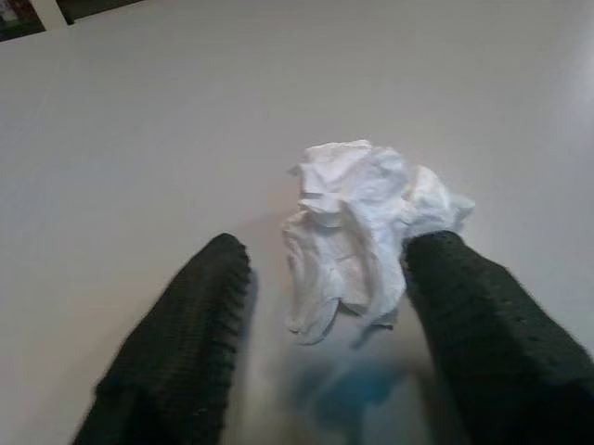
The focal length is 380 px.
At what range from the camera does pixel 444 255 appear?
0.283 feet

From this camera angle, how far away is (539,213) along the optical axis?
0.415ft

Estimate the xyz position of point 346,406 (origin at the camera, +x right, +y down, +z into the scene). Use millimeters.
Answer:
(10, 42, 85)

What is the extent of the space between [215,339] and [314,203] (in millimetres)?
39

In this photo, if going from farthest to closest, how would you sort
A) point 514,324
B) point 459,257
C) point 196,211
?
point 196,211 > point 459,257 > point 514,324

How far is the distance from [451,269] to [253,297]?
2.20 inches

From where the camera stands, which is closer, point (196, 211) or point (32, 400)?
point (32, 400)

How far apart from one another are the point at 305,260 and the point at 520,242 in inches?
2.77

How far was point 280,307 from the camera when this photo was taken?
4.23 inches

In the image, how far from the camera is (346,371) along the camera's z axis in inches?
3.57

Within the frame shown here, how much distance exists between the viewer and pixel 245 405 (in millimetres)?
88

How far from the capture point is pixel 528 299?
0.065m

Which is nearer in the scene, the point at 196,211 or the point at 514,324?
the point at 514,324

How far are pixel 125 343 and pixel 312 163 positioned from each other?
2.39 inches

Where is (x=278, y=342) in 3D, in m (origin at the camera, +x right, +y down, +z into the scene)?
(-0.006, 0.032, 0.099)

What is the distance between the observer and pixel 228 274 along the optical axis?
91mm

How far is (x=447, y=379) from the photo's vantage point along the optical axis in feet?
0.269

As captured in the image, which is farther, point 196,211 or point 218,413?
point 196,211

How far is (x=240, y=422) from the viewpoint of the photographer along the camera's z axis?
8.6 centimetres

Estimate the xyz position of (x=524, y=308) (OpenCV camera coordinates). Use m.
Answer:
(0.038, 0.015, 0.063)

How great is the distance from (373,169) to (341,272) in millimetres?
28

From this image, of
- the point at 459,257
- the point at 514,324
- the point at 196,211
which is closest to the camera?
the point at 514,324

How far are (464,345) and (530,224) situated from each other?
72 millimetres
